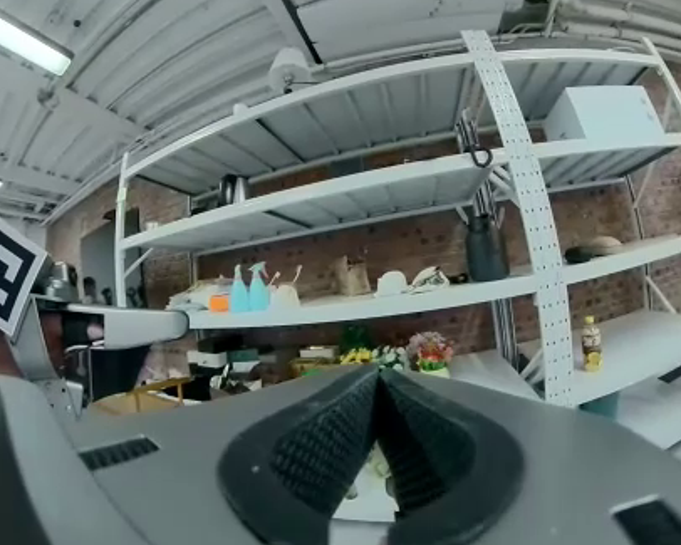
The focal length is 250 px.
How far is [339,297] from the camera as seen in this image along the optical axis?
1.112 meters

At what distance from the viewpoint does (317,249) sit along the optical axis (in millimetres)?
1545

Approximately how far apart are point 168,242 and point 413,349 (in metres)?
1.347

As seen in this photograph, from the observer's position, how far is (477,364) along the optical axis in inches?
42.11

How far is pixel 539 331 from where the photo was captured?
116.5cm

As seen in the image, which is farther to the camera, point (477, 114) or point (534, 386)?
point (477, 114)

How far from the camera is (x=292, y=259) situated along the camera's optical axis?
5.243 ft

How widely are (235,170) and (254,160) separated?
18.6 centimetres

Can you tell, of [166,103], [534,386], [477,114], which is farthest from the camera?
[166,103]

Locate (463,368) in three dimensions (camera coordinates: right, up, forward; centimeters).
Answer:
(56.1, -46.3, 107.2)

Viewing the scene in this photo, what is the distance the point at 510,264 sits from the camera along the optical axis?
1196mm

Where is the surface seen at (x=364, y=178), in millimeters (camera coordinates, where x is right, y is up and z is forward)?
(73, 302, 775)

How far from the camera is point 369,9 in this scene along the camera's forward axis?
96.0 centimetres

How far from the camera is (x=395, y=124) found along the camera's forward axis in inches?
45.23

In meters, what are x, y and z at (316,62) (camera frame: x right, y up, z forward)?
(-0.227, 1.479, 1.470)

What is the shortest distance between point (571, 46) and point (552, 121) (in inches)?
45.04

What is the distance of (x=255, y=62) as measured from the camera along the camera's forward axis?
1.607 meters

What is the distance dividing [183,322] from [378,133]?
1.325m

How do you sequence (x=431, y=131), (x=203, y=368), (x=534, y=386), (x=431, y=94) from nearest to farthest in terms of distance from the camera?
(x=534, y=386) → (x=431, y=94) → (x=431, y=131) → (x=203, y=368)

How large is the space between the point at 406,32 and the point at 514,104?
104.9cm

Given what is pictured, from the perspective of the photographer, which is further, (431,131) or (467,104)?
(431,131)

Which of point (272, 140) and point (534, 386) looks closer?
point (534, 386)

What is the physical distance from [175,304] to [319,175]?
1169 mm
